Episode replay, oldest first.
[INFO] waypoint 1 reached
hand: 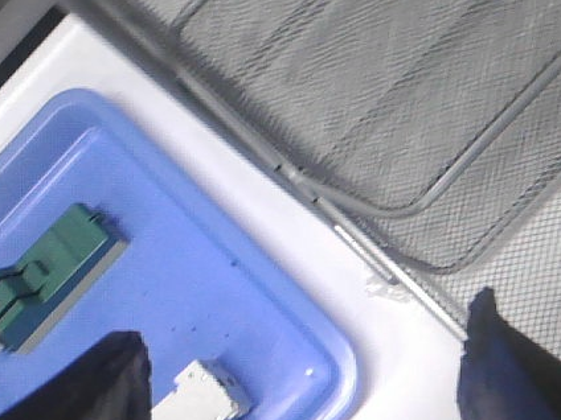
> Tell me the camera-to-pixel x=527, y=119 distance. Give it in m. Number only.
0.417
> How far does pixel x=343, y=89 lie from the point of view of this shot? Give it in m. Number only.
0.380
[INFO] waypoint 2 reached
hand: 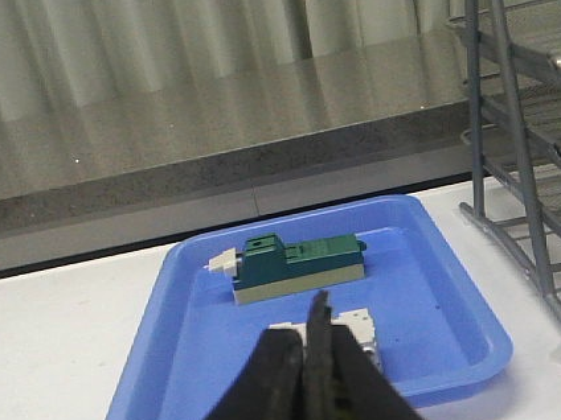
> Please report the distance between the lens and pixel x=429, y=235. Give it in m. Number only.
0.566
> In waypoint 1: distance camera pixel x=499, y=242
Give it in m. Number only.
0.416
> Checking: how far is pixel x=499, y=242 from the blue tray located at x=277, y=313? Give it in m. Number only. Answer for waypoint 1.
0.156
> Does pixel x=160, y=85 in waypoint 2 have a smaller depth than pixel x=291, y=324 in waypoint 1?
no
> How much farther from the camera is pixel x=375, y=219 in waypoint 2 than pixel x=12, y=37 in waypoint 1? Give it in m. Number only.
0.116
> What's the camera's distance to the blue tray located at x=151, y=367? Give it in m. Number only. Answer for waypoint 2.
0.484
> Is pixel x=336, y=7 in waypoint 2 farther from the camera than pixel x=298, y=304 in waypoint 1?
yes
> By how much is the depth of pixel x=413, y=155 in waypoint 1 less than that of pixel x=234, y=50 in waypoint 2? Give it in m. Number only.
0.926
